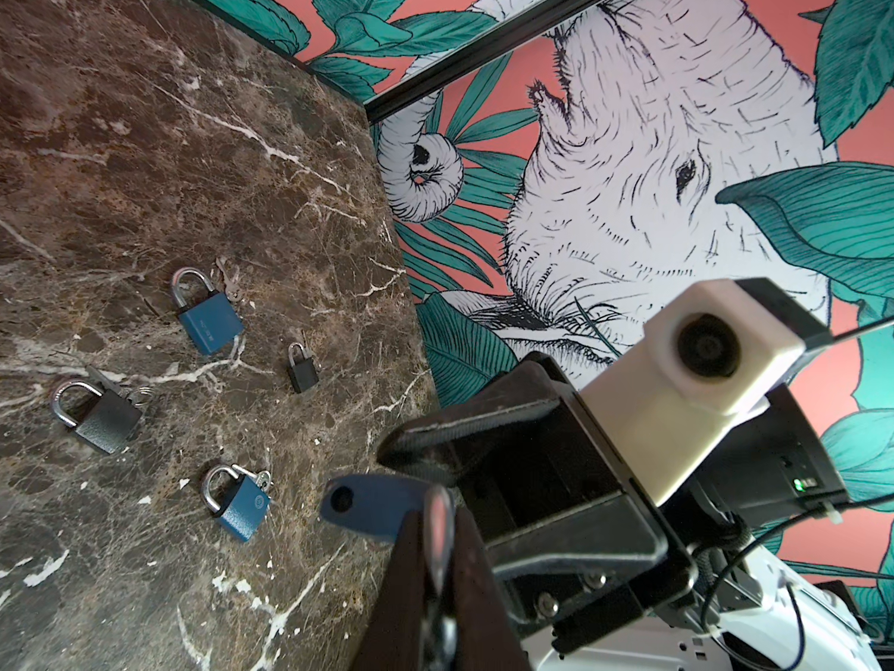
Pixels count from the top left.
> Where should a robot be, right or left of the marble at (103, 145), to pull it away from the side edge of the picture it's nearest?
Right
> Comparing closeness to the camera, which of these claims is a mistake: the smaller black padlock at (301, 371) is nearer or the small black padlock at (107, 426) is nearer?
The smaller black padlock is nearer
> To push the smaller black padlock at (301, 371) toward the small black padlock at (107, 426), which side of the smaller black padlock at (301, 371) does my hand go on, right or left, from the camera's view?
Right
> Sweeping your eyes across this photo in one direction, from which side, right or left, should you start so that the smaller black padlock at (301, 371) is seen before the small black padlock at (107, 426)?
Right
